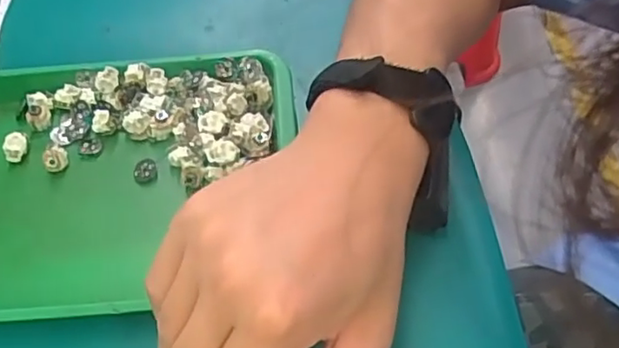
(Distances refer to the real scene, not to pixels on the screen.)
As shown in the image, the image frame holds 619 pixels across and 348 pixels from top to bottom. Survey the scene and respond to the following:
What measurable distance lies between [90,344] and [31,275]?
5.1 cm

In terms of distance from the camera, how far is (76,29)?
1.372ft

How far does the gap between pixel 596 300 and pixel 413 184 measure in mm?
273

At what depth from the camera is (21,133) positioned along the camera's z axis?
363mm

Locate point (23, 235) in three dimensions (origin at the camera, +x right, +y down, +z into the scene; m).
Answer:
(-0.164, 0.035, 0.345)

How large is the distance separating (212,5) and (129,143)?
4.82 inches

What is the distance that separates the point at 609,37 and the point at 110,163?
315 millimetres

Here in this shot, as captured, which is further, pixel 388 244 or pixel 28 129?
pixel 28 129

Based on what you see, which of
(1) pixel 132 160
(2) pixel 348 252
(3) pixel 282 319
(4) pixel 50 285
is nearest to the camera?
(3) pixel 282 319

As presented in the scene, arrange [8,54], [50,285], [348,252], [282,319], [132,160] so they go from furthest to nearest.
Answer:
[8,54] > [132,160] > [50,285] > [348,252] > [282,319]

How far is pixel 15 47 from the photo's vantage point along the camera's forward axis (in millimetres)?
416

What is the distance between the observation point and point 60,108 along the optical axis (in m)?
0.382

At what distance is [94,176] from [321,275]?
19.2 cm

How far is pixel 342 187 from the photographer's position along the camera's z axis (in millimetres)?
251

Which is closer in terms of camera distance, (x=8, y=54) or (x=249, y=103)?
(x=249, y=103)

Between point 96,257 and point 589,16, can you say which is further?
point 589,16

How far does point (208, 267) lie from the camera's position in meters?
0.228

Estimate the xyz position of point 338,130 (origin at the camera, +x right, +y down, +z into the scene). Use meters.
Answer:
(0.013, -0.019, 0.270)

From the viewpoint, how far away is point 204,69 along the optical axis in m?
0.383

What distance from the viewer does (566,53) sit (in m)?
0.395

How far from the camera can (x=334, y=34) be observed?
1.404 ft

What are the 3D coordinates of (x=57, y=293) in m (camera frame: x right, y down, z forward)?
(-0.136, 0.065, 0.327)
